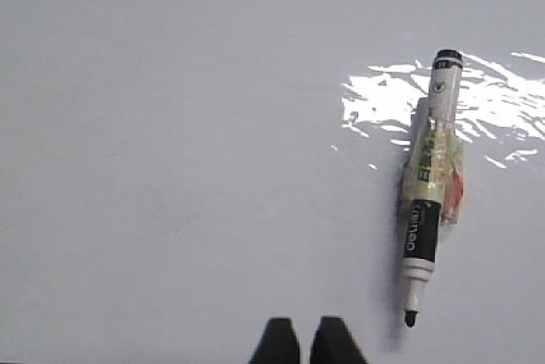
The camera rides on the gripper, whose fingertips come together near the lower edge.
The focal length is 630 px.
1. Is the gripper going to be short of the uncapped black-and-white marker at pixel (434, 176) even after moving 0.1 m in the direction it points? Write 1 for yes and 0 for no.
1
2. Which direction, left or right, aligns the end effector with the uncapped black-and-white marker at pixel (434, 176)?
Right.
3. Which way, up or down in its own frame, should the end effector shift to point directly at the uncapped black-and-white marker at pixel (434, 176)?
Down.
